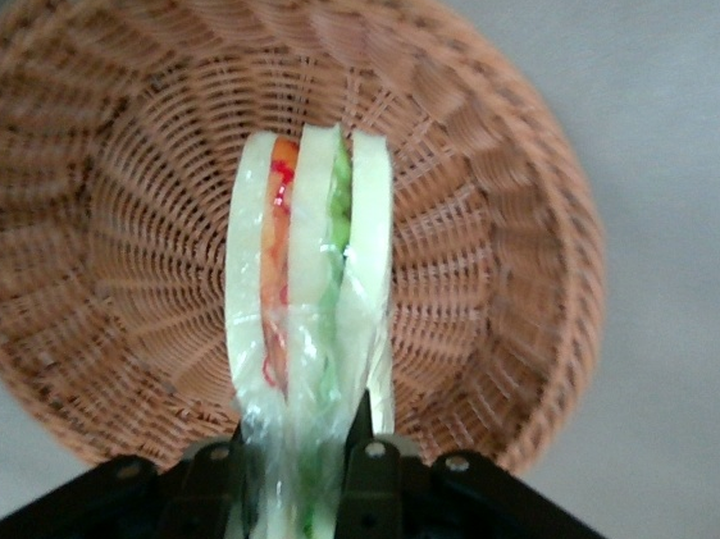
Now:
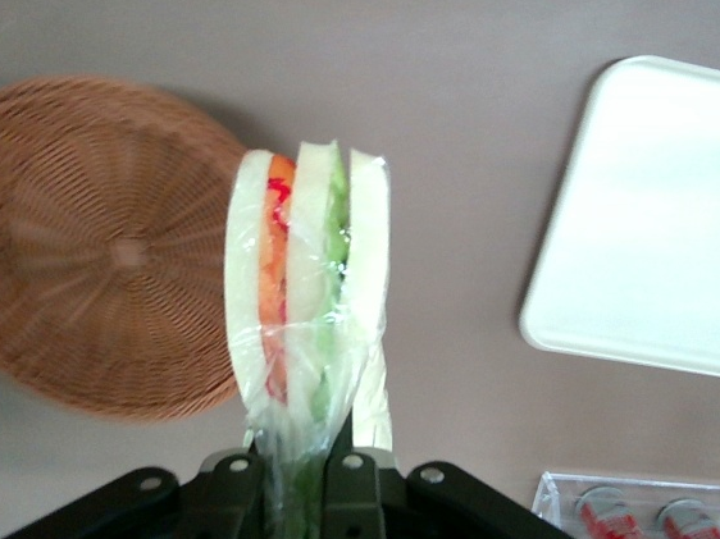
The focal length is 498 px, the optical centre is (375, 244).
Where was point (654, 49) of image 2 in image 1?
out of view
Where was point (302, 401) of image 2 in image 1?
moved
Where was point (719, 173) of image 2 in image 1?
out of view
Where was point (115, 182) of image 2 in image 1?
hidden
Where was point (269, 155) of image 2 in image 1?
moved
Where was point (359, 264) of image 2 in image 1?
moved
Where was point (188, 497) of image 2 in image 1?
on the gripper
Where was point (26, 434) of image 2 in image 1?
[6, 431]
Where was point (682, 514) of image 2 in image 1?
out of view
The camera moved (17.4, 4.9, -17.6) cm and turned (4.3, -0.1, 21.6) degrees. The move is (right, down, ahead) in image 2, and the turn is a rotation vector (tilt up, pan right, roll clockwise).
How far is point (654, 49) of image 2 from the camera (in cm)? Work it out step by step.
Same point in image 1: out of view, so can't triangulate
Estimated depth: about 39.1 cm
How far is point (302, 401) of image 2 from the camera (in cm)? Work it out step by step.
Same point in image 1: it moved, so can't triangulate
Estimated depth: about 12.2 cm
